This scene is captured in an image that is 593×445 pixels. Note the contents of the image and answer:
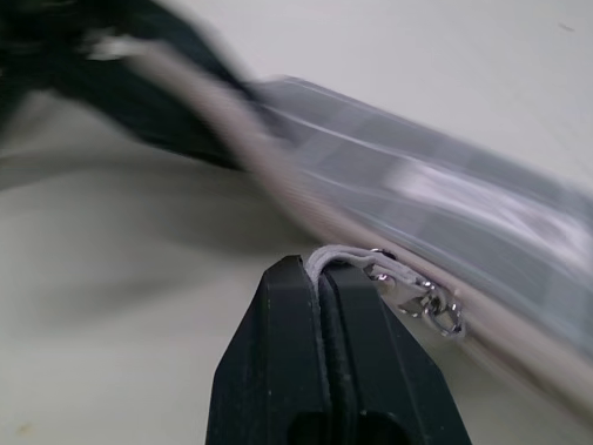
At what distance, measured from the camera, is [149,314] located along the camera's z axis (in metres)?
0.134

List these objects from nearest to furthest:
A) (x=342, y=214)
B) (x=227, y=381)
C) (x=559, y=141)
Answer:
(x=227, y=381)
(x=342, y=214)
(x=559, y=141)

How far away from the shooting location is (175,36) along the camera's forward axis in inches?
5.40

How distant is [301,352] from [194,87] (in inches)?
3.73

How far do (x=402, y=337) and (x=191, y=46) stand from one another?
0.109 m

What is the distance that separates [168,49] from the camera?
13.4 centimetres

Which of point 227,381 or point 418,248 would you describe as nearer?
point 227,381

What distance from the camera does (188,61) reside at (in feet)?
0.442

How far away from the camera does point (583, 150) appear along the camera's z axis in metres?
0.294

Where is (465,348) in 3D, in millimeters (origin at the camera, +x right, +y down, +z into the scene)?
(36, 27, 102)

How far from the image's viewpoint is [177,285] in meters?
0.142

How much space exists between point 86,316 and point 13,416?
0.031m

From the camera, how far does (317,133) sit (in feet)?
0.574

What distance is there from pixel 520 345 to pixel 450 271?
25mm

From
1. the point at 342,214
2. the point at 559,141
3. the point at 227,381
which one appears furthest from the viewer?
the point at 559,141

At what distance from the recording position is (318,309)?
0.073m

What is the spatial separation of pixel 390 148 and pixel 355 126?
18 millimetres

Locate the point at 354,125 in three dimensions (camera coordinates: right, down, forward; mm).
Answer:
(23, -39, 188)

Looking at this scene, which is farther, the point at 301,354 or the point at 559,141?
the point at 559,141

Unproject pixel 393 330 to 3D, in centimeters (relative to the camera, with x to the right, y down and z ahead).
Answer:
(1.4, 1.6, 6.8)

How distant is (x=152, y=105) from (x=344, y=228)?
0.233ft

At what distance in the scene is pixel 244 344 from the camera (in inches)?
2.62

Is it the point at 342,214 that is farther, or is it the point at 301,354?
the point at 342,214
